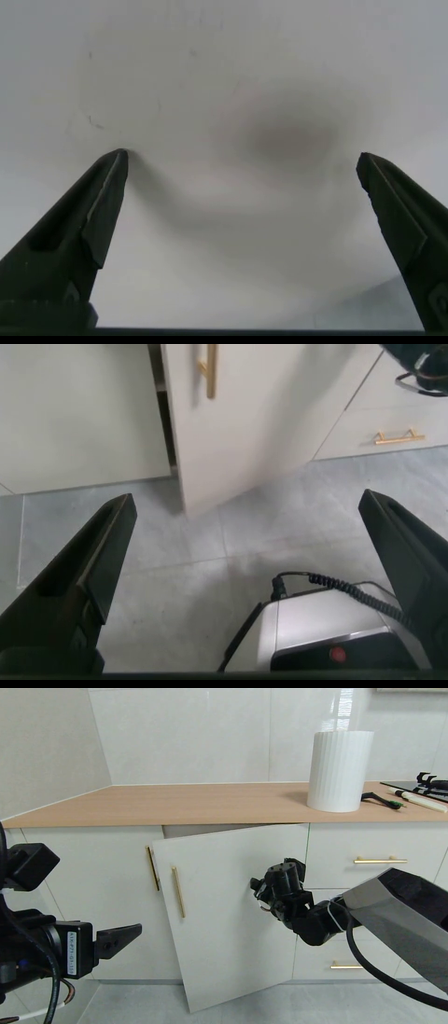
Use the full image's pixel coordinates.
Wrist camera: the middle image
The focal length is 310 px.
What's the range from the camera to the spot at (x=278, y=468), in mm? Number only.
815
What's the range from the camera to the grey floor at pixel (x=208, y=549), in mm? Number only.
874
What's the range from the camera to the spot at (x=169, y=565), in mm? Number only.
844
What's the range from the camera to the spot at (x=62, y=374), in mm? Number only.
462
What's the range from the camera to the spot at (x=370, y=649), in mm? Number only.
561
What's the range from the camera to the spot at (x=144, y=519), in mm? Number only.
899
